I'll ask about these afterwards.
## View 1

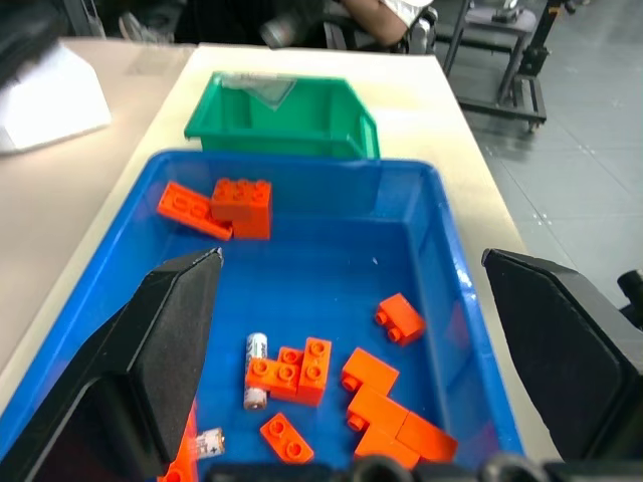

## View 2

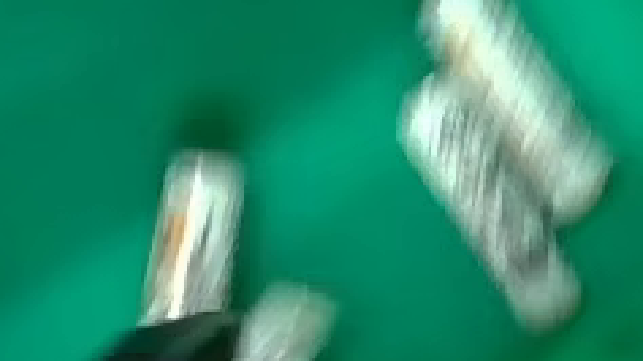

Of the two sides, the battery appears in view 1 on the left.
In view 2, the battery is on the right.
